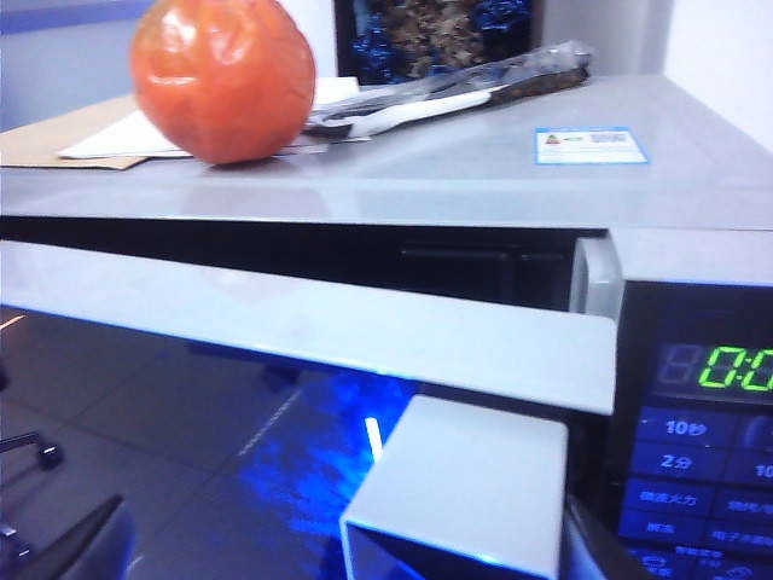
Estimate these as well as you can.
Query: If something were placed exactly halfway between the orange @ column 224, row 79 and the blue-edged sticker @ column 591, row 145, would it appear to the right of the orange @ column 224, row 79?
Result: yes
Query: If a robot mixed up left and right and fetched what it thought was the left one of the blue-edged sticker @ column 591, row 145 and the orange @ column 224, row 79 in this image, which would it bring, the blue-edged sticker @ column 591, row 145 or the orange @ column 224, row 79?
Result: the blue-edged sticker
